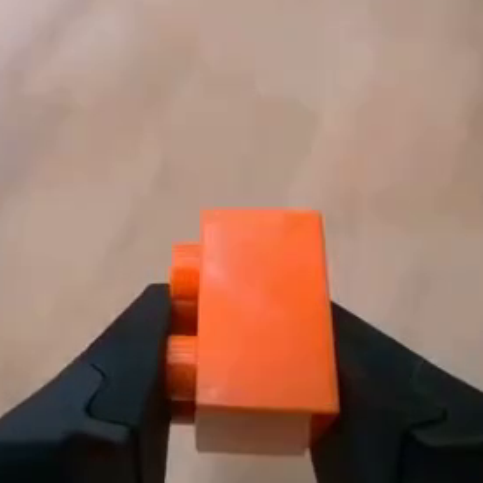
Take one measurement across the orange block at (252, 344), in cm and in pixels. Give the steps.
True size ~ 3.8 cm
Edge pixels: (252, 210), (252, 454)
Apparent size = 454 - 210 = 244 px
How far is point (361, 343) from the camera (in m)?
0.080
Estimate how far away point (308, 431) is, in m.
0.080
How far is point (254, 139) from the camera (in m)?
0.193
